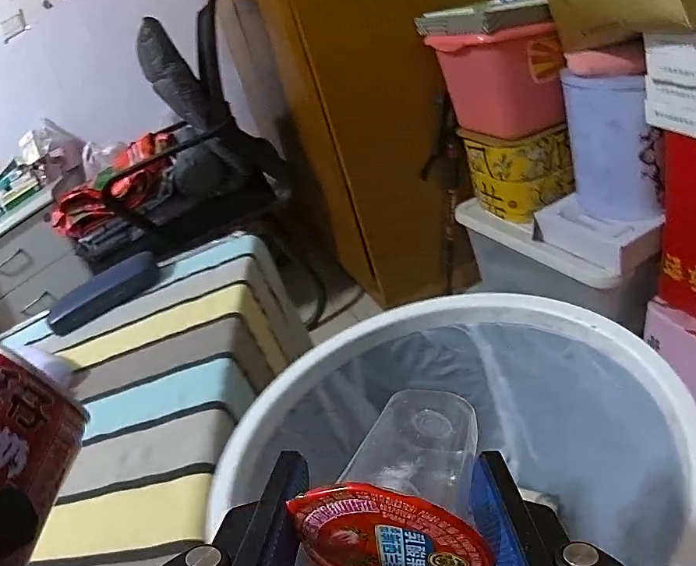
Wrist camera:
the point at (164, 408) camera distance (cm)	30.4
the point at (91, 247) depth value (cm)	91.4
the point at (669, 93) z-depth (cm)	51.1
real distance the point at (669, 93) to the point at (164, 408) (cm)	69.2
the point at (510, 83) to the point at (380, 537) straight line (cm)	80.0
how much farther the point at (510, 83) is than the point at (107, 374) (cm)	36.5
the point at (380, 537) z-depth (cm)	8.5
the point at (411, 316) ↔ the point at (107, 374) distance (cm)	26.1
